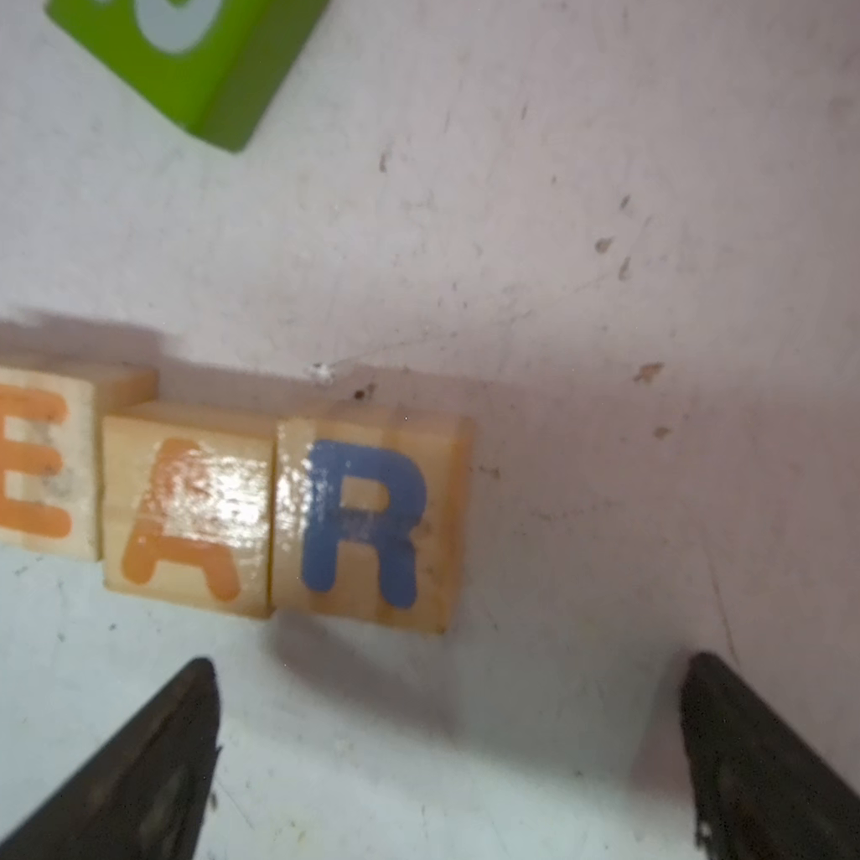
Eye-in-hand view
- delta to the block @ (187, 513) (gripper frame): 47 millimetres left, 25 millimetres up, 11 millimetres forward
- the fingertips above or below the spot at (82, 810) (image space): above
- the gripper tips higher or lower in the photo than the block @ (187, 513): lower
